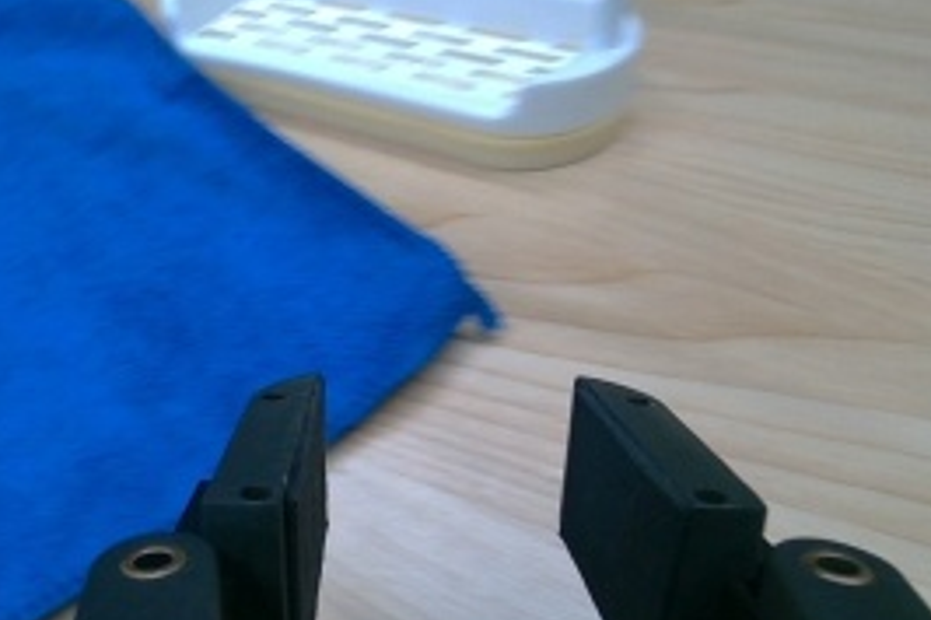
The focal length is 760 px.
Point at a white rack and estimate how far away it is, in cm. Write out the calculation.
Location: (432, 61)
Edge pixels: (218, 80), (631, 80)
Size in pixels = 631 - 218 = 413 px
Actual size ≈ 13.3 cm
Distance = focal length × actual size / size in pixels = 760 × 13.3 / 413 = 24.5 cm
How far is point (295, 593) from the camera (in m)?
0.077
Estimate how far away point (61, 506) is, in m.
0.157
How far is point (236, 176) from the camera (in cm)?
22.5
